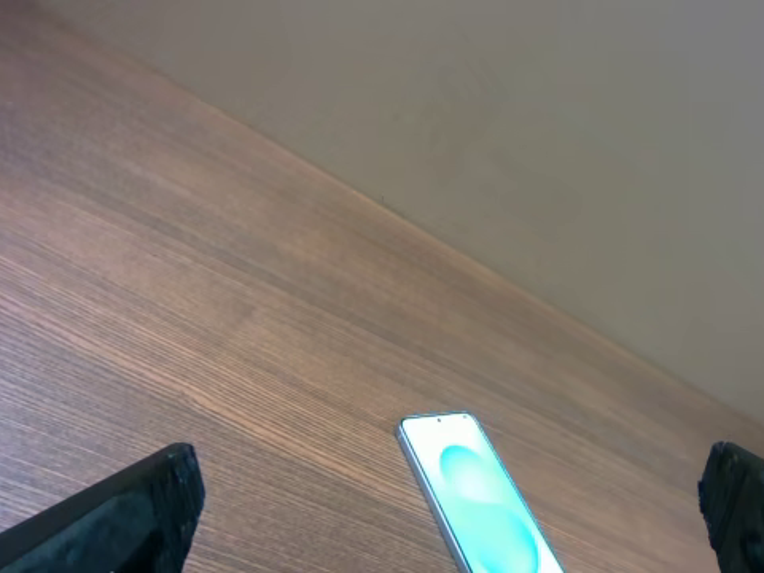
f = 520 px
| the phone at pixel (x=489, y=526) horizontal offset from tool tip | Right by 2.0 centimetres. |
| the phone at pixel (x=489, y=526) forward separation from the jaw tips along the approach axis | 14.9 centimetres. |
